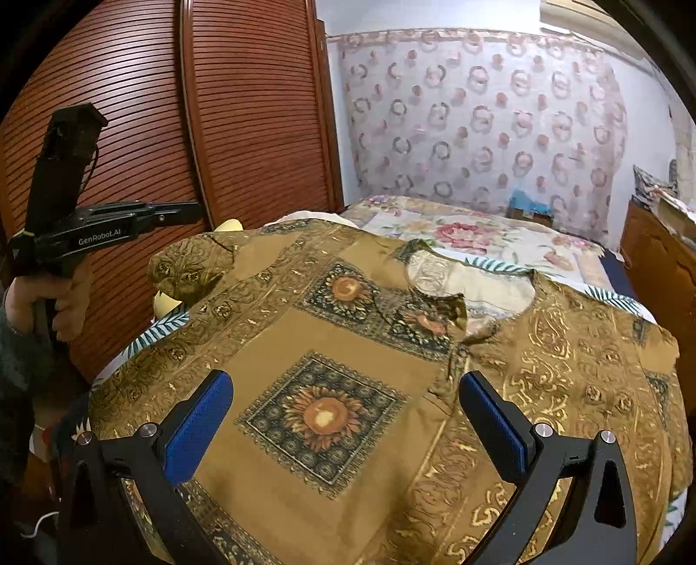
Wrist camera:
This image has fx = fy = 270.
A string stretched from the brown patterned shirt @ [348, 391] to the louvred wardrobe doors @ [174, 109] would measure 943 mm.
The brown patterned shirt @ [348, 391] has a depth from the camera of 211 mm.
The louvred wardrobe doors @ [174, 109] is at a depth of 571 mm.
The camera sees the point at [503, 450] at a depth of 67 mm.
From where the picture was taken, the point at [262, 207] is about 980 mm away.
The actual distance between the point at [244, 509] and the point at [503, 450] is close to 164 mm.
